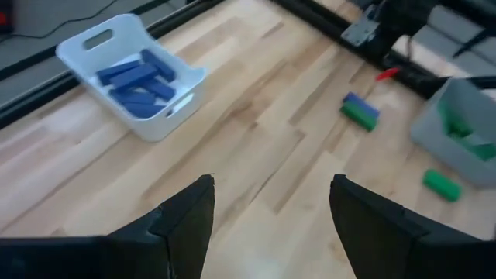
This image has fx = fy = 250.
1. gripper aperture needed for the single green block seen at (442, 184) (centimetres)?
3.7
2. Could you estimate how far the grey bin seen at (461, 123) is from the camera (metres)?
0.512
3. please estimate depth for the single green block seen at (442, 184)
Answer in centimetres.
44.7
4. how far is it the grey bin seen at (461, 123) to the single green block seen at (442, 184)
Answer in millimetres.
160
